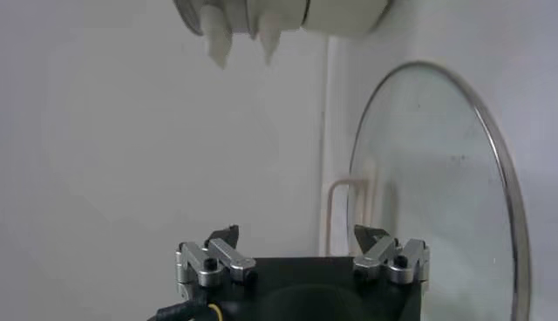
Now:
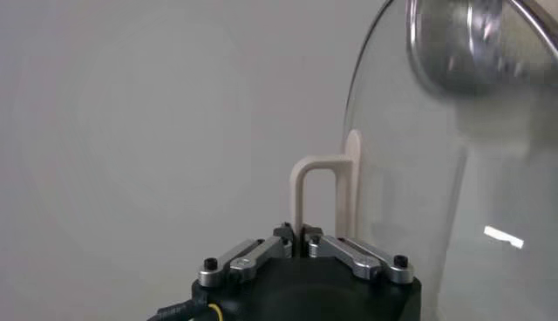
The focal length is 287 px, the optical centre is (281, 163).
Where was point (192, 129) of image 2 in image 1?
[92, 110]
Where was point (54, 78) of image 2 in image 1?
out of view
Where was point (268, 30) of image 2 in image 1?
[148, 25]
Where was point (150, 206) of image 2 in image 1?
[59, 180]
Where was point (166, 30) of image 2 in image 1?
[64, 28]
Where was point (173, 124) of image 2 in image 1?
[75, 106]
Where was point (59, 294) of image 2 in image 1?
out of view
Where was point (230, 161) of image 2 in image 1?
[127, 136]
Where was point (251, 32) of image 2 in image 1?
[135, 27]
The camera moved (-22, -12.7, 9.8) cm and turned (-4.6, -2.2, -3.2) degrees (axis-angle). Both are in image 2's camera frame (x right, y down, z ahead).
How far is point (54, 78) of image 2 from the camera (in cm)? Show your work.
In image 1: out of view, so can't triangulate
Depth by eye ≈ 51.7 cm
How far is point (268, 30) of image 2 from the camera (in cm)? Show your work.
In image 1: (148, 25)
Lens distortion: small
Corrected for the turn = (148, 25) rotated by (4.6, 2.2, 3.2) degrees = (164, -9)
Parallax in x = 164 - 268 = -104 px
Pixels from centre = 164 - 281 = -117 px
Depth = (focal length · move right - pixels from centre · move ahead) / parallax = (287 · (-22) - (-117) · 9.8) / (-104) = (-6314 - (-1146.6)) / (-104) = -5167.4 / (-104) = 49.7 cm
